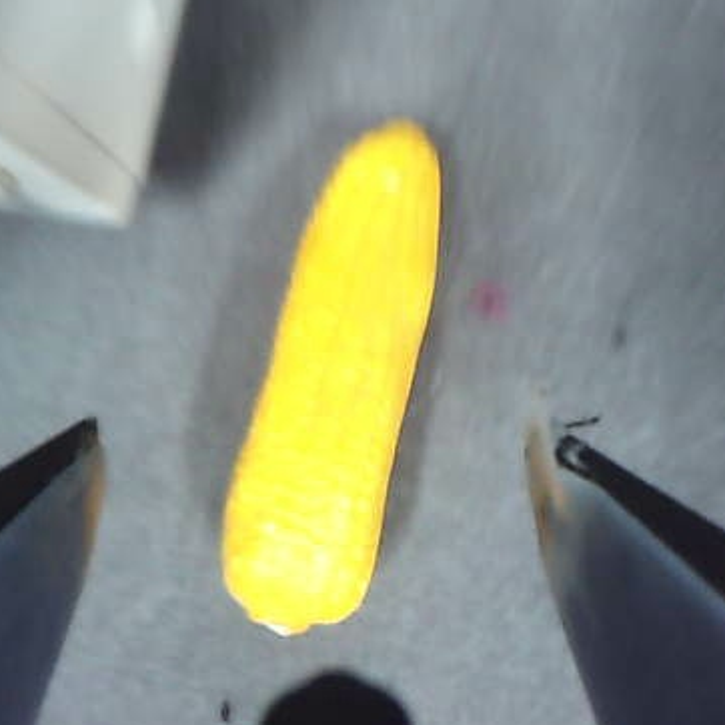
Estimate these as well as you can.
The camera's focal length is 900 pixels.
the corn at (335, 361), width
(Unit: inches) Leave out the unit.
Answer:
1.5
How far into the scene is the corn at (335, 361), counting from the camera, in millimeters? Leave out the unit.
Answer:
226
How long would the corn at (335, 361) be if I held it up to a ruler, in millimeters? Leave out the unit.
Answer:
136
